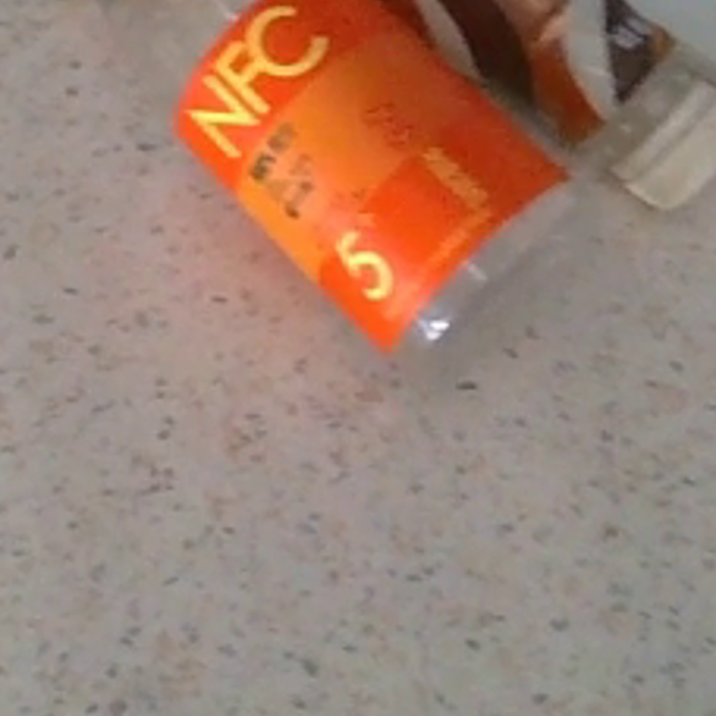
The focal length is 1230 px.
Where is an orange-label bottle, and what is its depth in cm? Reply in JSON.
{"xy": [353, 142], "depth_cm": 26.4}
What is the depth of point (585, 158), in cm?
32.6
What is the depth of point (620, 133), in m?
0.304
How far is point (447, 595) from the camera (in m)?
0.285
